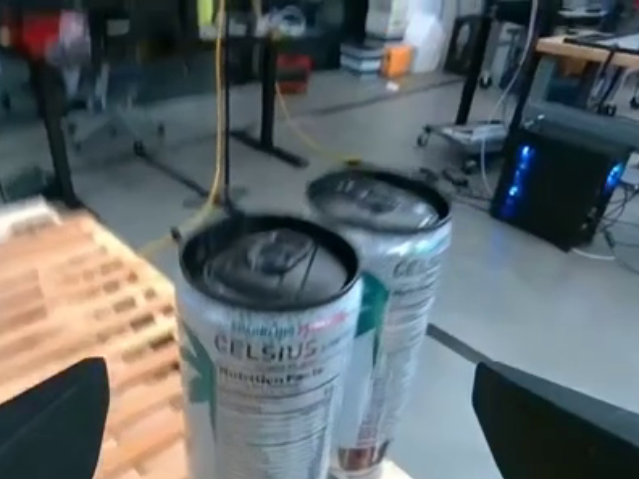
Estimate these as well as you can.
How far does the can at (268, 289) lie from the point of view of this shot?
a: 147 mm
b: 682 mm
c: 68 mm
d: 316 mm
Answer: a: 147 mm
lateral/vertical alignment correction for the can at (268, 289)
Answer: Left 7 mm, up 4 mm.
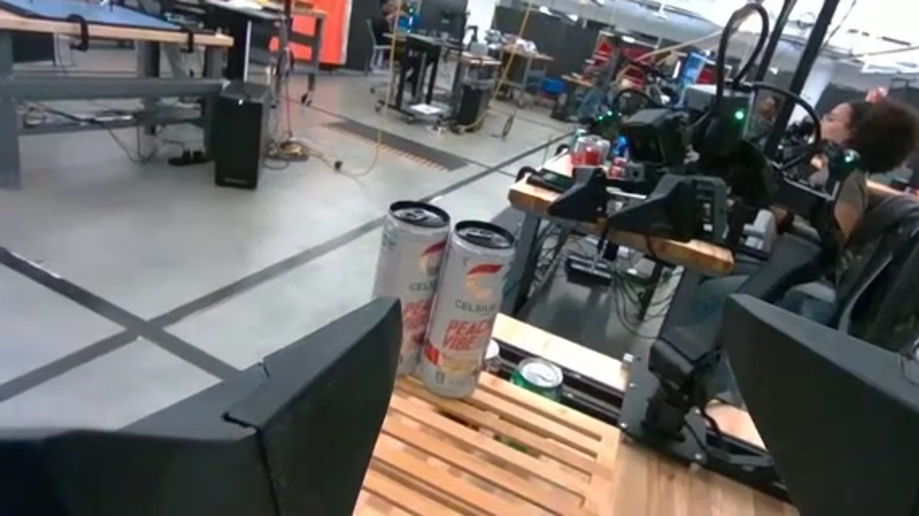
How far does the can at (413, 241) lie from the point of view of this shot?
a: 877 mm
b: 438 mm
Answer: b: 438 mm
